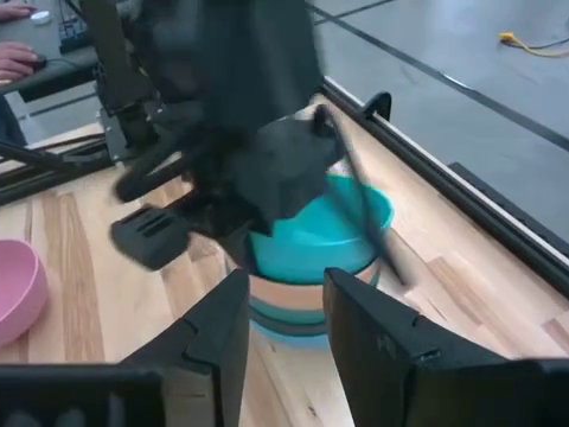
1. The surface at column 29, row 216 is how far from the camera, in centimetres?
61
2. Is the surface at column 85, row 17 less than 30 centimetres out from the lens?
no
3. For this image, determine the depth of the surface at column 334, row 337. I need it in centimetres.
10
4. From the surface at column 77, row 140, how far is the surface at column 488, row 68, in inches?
101
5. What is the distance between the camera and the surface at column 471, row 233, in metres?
0.52
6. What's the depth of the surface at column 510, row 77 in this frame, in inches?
95
